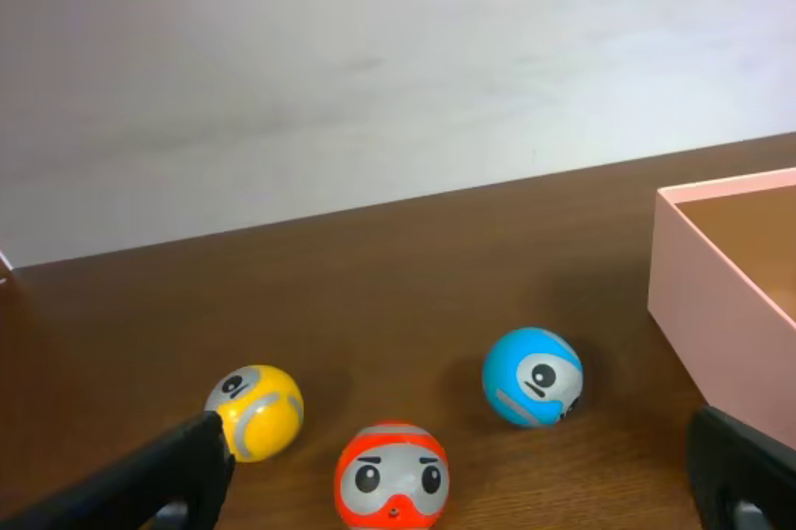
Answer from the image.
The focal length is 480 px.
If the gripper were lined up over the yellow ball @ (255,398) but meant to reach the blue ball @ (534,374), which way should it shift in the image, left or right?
right
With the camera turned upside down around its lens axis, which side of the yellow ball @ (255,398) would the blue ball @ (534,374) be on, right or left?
left
